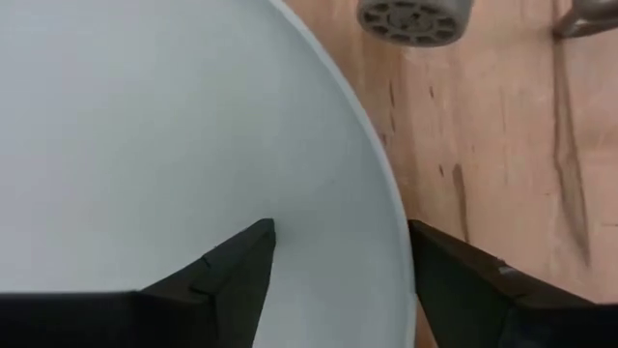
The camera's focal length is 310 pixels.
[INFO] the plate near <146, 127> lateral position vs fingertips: Left 6.9 cm.
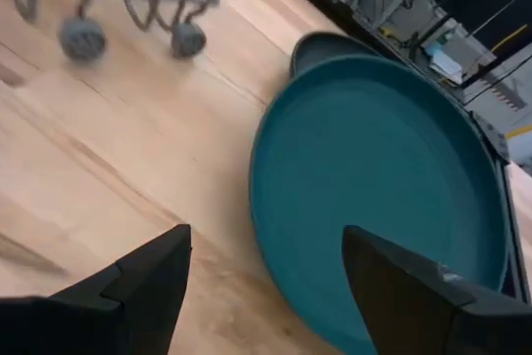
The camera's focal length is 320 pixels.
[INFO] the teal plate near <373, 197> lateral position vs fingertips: Right 8.3 cm.
